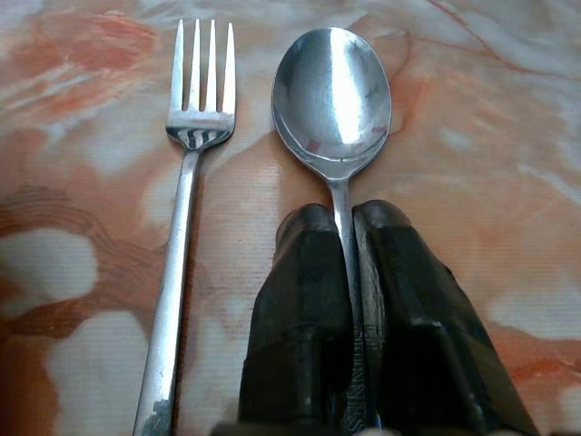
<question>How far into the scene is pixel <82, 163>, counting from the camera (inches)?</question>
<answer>~4.6 inches</answer>
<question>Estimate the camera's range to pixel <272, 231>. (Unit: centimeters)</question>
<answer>~10.8 centimeters</answer>
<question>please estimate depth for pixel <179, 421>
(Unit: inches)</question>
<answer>~3.1 inches</answer>
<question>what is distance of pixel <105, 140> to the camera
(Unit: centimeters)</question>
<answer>~12.3 centimeters</answer>
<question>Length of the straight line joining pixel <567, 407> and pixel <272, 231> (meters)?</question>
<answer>~0.086 meters</answer>
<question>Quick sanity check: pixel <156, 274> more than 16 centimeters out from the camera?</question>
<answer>no</answer>
